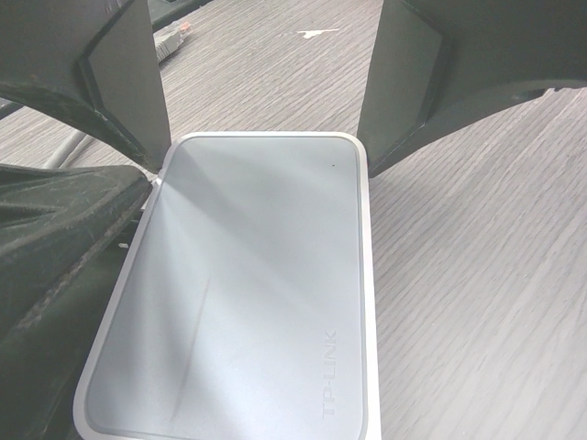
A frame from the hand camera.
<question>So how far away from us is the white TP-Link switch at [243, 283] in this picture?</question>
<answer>4.1 inches</answer>
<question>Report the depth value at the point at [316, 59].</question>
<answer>8.5 inches</answer>
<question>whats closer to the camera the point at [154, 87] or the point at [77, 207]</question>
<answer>the point at [77, 207]</answer>
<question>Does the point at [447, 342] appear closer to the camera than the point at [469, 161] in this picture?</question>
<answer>yep</answer>
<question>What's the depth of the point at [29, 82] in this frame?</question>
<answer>2.1 inches</answer>
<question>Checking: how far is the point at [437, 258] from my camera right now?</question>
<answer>5.2 inches</answer>
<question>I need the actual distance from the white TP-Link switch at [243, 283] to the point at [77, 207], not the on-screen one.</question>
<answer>1.8 inches</answer>
